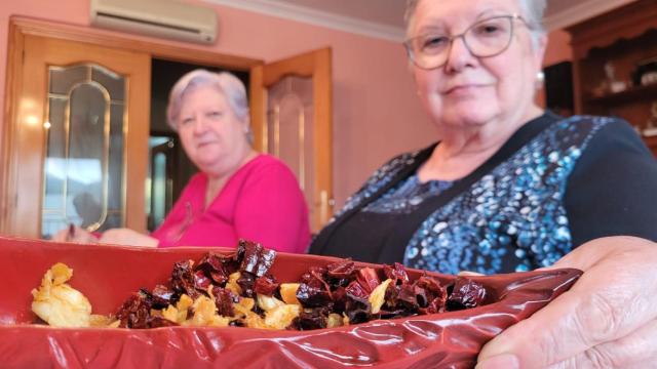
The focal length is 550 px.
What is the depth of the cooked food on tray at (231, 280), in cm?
37.0
